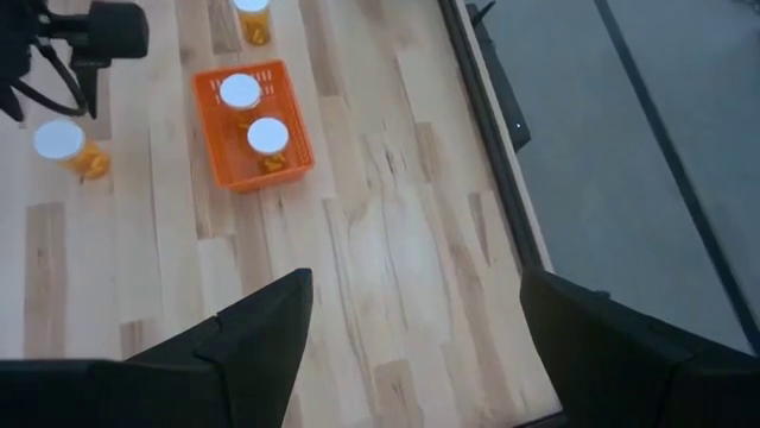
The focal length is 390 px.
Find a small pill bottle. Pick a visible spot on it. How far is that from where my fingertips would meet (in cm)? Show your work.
Where the fingertips would meet: at (418, 282), depth ≈ 10.9 cm
Small pill bottle: at (64, 146), depth ≈ 39.8 cm
Forward = object depth - fingertip depth = 39.8 - 10.9 = 28.9 cm
Right of the fingertips ≈ -34.0 cm
Down from the fingertips ≈ -9.1 cm
Total distance = √(forward² + right² + down²) = √(28.9² + (-34.0)² + (-9.1)²) = 45.5 cm
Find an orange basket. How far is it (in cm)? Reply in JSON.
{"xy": [235, 161], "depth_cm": 49.2}
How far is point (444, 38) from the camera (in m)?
0.609
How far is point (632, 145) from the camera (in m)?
1.673
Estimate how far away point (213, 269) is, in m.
0.451
